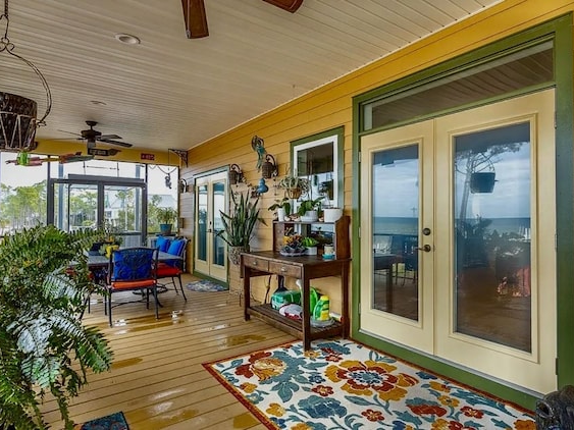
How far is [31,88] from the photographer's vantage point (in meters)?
4.04

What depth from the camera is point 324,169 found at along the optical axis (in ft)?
13.3

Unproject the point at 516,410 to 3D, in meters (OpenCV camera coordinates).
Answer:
(1.51, 1.28, 2.31)

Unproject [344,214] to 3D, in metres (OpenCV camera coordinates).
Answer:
(0.61, -0.01, 3.72)

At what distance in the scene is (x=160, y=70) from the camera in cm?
355

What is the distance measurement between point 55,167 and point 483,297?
25.1ft

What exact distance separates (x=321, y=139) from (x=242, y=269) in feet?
6.06

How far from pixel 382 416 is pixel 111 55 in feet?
12.1

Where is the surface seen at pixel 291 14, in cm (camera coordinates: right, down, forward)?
(3, -147, 256)

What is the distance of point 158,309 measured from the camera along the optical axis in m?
4.68

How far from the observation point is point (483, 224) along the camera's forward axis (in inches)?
103

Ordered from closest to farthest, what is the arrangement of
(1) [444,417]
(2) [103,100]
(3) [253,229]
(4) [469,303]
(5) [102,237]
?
1. (5) [102,237]
2. (1) [444,417]
3. (4) [469,303]
4. (2) [103,100]
5. (3) [253,229]

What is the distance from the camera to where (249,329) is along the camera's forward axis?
3.91m

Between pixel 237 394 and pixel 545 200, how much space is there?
2.45m

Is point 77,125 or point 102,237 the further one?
point 77,125

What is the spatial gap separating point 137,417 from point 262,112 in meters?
4.00

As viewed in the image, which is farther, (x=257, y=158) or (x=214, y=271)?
(x=214, y=271)

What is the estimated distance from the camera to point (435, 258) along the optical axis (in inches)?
113

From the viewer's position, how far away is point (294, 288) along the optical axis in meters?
4.47

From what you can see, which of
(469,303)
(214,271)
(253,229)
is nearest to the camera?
(469,303)

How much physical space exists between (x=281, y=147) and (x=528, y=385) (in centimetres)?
354

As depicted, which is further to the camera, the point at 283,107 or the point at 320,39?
the point at 283,107

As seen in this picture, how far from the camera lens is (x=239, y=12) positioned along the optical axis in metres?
2.53
